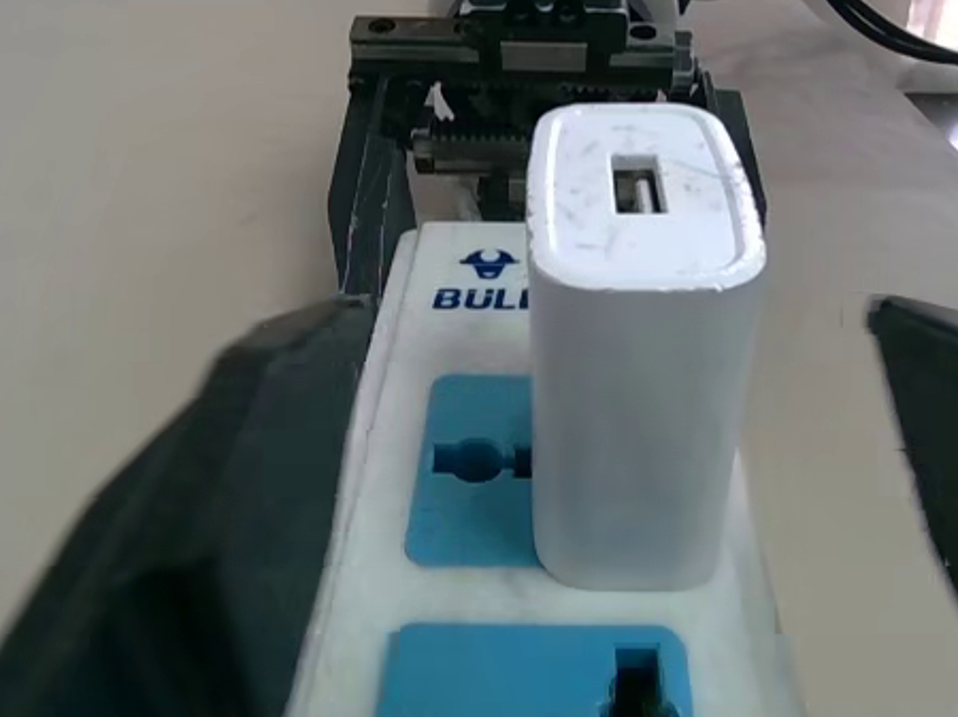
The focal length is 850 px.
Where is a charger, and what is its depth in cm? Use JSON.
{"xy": [639, 343], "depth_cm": 8.1}
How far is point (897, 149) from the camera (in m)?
0.25
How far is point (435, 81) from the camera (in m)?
0.19
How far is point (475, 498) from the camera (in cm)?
11.0
